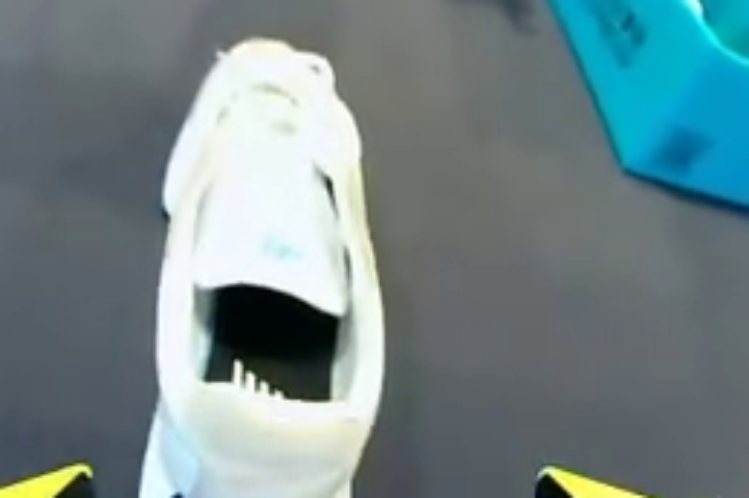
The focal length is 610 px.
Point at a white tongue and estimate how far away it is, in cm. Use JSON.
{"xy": [267, 233], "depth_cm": 23.3}
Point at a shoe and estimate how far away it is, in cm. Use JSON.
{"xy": [293, 441], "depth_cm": 17.0}
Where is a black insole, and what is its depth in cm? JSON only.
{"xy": [267, 334], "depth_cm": 27.3}
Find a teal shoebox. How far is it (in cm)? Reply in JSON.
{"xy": [730, 102], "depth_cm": 39.0}
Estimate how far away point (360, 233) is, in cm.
25.0
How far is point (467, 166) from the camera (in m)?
0.422
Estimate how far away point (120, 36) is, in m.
0.432
